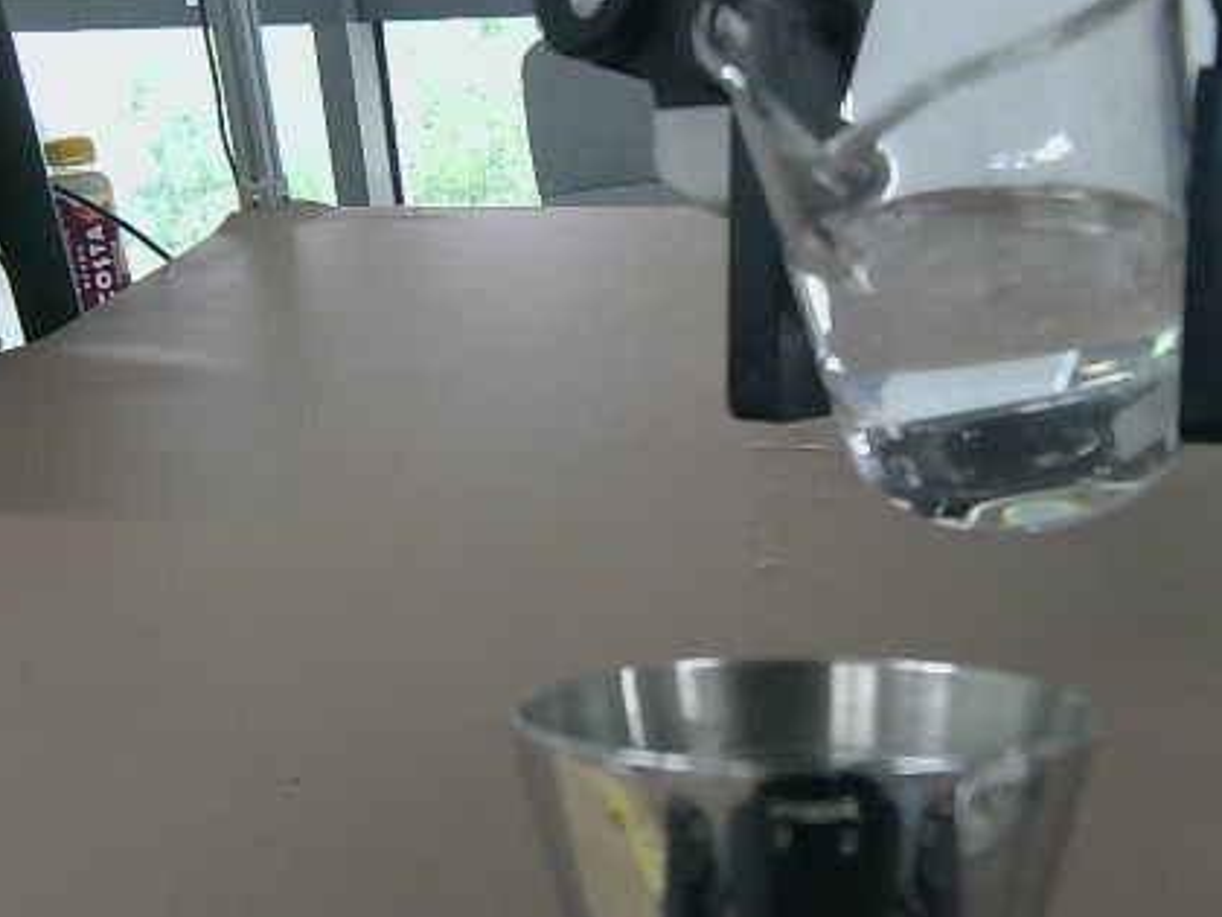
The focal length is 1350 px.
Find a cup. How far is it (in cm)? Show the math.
Position in the image: (941, 45)
Endpoints: (757, 173), (1182, 190)
Size in pixels = sqrt((1182 - 757)**2 + (190 - 173)**2) = 425 px
Real size ~ 4.3 cm
Depth = focal length * real size / size in pixels = 1350 * 4.3 / 425 = 13.7 cm
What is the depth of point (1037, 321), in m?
0.135
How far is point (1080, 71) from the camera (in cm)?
12.9
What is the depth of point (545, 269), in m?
0.991
